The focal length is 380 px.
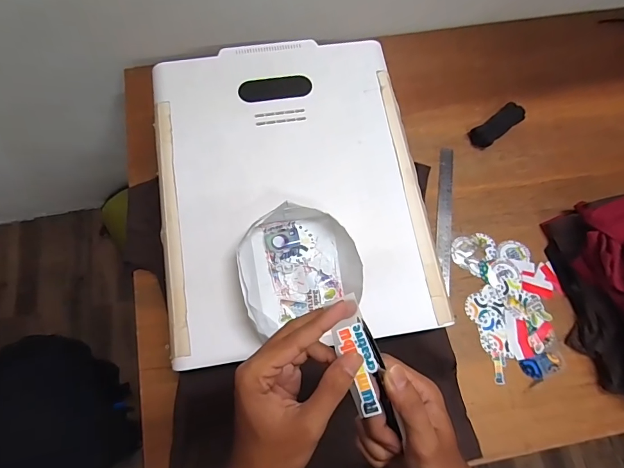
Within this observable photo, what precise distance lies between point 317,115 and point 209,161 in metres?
0.191

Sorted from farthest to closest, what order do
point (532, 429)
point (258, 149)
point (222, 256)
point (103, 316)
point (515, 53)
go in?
point (103, 316), point (515, 53), point (532, 429), point (258, 149), point (222, 256)

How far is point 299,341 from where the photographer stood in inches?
11.39

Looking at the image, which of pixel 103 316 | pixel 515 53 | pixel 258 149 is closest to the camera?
pixel 258 149

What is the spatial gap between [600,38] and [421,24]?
1.375ft

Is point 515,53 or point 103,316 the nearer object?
point 515,53

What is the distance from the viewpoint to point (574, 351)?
2.326 feet

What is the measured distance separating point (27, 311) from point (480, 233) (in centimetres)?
162.2

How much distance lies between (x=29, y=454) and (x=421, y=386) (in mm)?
1298

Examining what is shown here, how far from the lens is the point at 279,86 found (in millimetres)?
641

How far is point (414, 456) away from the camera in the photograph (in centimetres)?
29.5

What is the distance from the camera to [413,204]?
59.7cm

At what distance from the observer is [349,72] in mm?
651

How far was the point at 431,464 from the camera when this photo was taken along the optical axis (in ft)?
0.959

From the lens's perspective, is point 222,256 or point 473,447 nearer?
point 222,256

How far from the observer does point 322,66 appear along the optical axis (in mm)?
650

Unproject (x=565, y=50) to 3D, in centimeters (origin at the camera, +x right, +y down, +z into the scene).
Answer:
(60.5, -44.0, 94.2)

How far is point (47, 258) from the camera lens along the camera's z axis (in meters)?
1.509

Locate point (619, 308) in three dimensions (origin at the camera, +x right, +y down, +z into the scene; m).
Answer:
(0.514, 0.125, 0.664)

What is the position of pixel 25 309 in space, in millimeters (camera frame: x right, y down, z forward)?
(-1120, 297, 1438)

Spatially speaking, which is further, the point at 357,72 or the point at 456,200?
the point at 456,200

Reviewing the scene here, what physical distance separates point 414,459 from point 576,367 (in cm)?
57.0

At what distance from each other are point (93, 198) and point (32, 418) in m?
0.866
